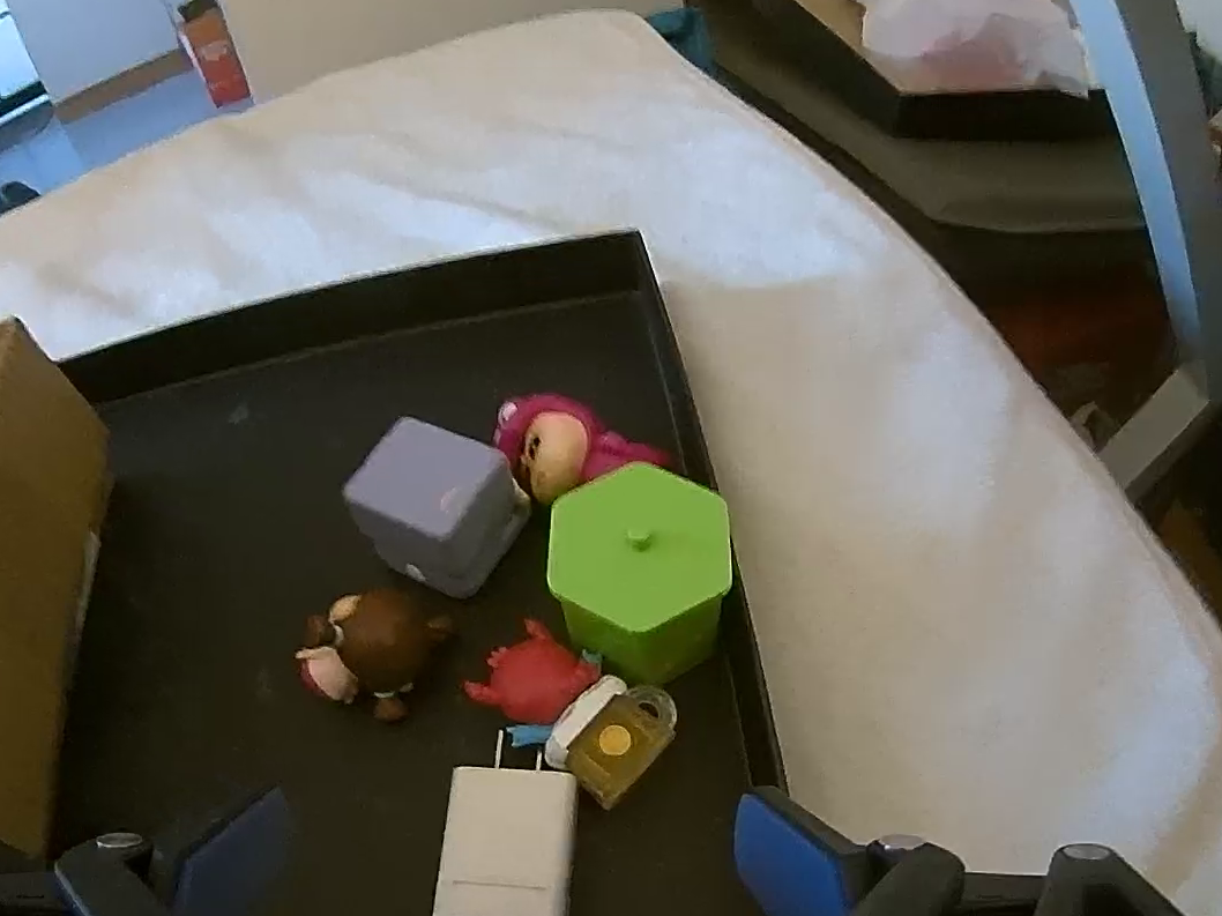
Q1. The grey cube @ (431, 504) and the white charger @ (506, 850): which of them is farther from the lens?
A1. the grey cube

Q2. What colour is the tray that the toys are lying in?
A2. The tray is black.

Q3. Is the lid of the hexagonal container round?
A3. No, the lid is hexagonal.

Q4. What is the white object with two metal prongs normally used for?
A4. Charging electronic devices

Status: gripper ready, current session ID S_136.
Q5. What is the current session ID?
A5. The current session ID is S_136.

